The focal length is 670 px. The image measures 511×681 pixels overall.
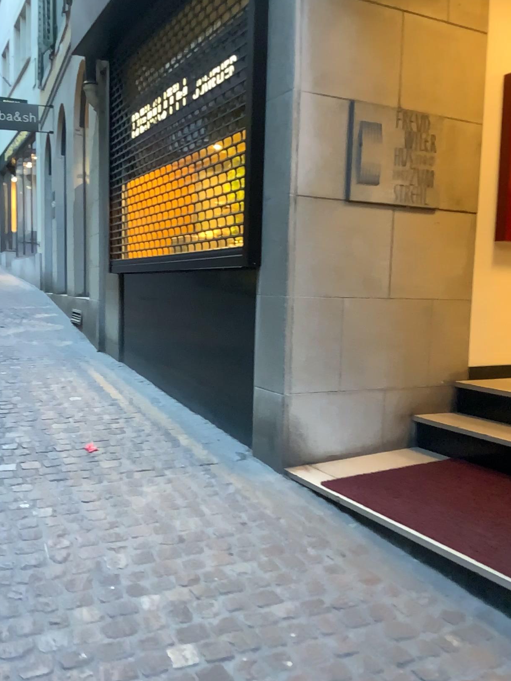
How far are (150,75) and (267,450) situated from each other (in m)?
3.01

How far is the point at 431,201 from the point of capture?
12.4ft

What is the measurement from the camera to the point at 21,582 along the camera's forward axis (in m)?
2.27

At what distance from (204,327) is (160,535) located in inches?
70.7

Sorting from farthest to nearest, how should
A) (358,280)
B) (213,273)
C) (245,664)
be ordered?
1. (213,273)
2. (358,280)
3. (245,664)

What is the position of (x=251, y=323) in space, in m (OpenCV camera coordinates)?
(-0.02, -0.09, 3.66)

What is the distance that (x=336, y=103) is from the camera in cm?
341

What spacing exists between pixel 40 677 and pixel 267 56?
2.99 meters

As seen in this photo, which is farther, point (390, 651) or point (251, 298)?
point (251, 298)

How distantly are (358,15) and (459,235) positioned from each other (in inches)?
52.3

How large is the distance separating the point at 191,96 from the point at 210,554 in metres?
2.95

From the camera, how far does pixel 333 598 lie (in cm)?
225

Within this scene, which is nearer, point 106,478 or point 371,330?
point 106,478

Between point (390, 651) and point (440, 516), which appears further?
point (440, 516)

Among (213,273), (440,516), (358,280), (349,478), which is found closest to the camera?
(440,516)

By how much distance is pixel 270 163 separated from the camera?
3.49m

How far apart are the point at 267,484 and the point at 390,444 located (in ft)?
2.83

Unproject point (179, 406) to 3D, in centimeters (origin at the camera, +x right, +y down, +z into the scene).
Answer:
(-53, 46, 465)

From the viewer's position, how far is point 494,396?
373 cm

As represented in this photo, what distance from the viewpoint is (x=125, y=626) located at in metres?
2.04

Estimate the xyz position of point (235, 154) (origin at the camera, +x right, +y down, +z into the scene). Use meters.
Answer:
(-0.11, -1.04, 3.73)

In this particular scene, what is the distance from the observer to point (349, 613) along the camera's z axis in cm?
216

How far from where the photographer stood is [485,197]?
4.05 m
